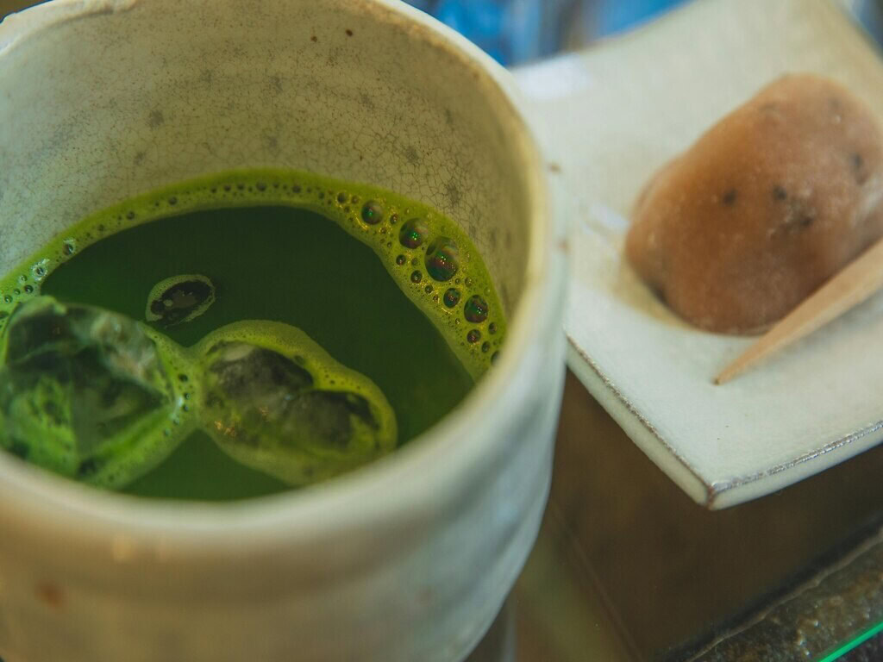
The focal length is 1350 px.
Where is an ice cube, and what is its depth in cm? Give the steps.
Location: (289, 404)
Opposite edges: (197, 350), (388, 452)
Span in the image = sqrt((388 - 197)^2 + (452 - 350)^2) = 217 px
True span: about 3.0 cm
Depth = focal length * true span / span in the image = 1350 * 3.0 / 217 = 18.7 cm
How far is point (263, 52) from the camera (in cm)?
19.4
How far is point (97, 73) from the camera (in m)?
0.19
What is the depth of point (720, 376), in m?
0.27
